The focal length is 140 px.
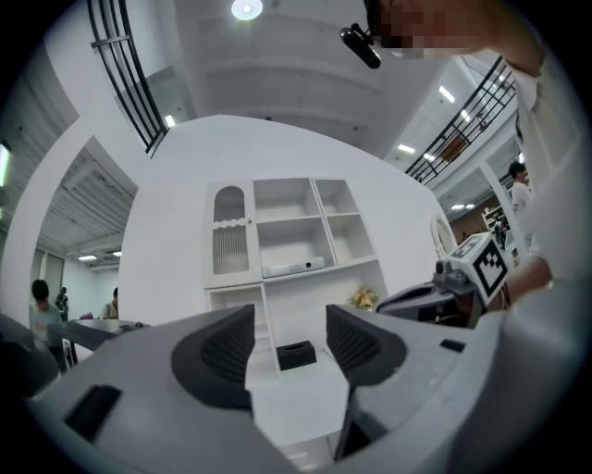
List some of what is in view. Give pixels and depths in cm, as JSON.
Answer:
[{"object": "cabinet door", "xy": [228, 242], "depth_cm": 68.4}, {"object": "black box", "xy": [296, 355], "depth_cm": 61.9}]

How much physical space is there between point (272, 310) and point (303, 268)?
375 millimetres

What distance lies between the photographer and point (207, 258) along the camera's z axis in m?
0.634

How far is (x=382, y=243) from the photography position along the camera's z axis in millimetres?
1126

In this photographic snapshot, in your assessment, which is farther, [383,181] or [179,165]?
[383,181]

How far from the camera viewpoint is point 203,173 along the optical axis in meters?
1.122

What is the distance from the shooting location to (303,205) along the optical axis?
1139mm

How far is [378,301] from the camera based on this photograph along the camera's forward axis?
0.789 m

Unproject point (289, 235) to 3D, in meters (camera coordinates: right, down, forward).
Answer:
(-0.037, -0.013, 1.017)

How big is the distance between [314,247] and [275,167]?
869mm

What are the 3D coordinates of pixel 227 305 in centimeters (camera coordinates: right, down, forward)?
(-41.7, 42.1, 77.2)

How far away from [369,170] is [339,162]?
422 mm

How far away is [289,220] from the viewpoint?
80.6cm

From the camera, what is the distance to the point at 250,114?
3.276 m

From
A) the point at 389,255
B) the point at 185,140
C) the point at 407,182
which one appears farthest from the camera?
the point at 407,182

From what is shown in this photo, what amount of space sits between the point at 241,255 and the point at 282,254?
34.3 centimetres

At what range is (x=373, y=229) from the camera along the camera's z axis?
1167mm

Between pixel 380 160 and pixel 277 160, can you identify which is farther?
pixel 380 160
